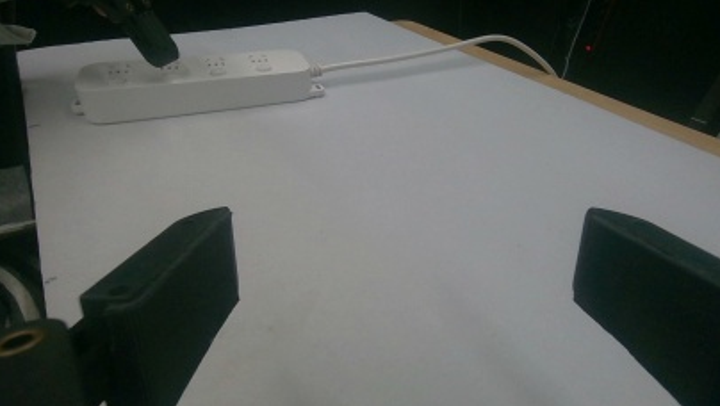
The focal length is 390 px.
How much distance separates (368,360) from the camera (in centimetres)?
17.8

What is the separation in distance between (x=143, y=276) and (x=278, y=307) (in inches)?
5.60

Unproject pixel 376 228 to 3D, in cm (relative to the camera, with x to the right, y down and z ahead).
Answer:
(1.1, 1.7, 24.9)

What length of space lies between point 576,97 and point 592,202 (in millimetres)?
215

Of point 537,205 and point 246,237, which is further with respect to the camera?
point 537,205

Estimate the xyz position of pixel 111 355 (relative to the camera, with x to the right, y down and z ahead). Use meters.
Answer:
(-0.036, 0.022, 0.056)

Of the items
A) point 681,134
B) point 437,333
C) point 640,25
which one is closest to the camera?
point 437,333

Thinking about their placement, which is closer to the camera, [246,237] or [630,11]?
[246,237]

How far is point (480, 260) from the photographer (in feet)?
0.760

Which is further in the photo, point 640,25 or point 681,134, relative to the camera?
point 640,25

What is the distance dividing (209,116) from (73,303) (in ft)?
0.685

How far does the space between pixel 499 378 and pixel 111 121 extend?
35.4 centimetres

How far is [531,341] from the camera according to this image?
0.191 m

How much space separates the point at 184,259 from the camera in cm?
6.9

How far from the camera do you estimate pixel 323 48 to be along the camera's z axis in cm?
52.6

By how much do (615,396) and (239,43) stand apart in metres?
0.541

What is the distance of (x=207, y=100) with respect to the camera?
0.356 m

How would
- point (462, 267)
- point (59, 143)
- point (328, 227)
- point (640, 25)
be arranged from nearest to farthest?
point (462, 267), point (328, 227), point (59, 143), point (640, 25)

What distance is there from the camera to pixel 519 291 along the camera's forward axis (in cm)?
21.5

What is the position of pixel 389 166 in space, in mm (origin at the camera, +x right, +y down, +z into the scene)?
(23, -29, 306)

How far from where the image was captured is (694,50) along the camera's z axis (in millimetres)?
1199

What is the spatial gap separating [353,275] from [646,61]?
1586 mm

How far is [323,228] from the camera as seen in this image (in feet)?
0.808
